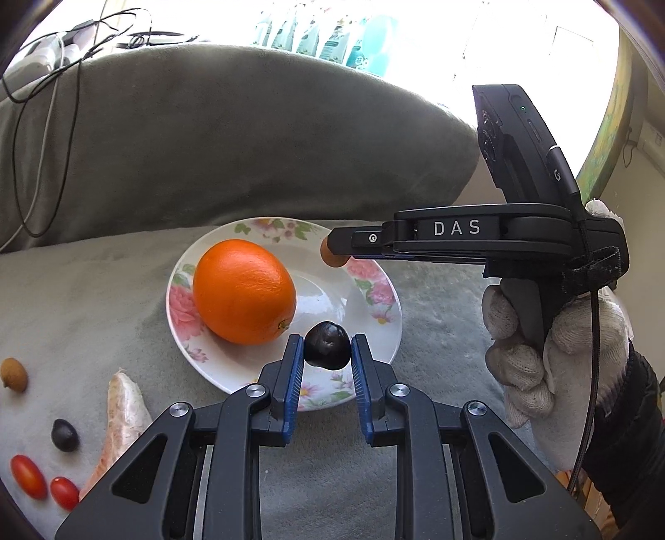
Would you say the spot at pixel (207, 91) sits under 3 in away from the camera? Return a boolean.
False

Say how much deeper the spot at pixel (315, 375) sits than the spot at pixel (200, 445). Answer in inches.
Around 3.9 in deeper.

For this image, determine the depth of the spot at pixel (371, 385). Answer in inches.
It's 3.2 in away.

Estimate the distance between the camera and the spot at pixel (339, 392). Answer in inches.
Maybe 5.7 in.

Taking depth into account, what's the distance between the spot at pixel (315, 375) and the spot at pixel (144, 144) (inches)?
I'd say 10.2 in.

